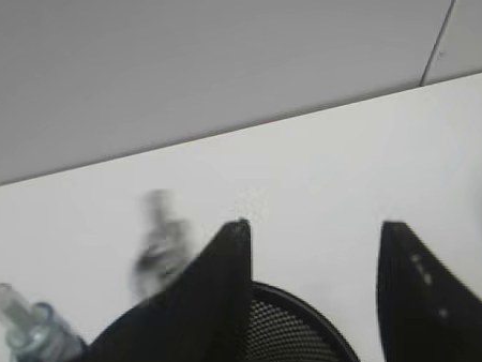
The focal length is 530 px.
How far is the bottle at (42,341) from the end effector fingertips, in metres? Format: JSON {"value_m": 0.060}
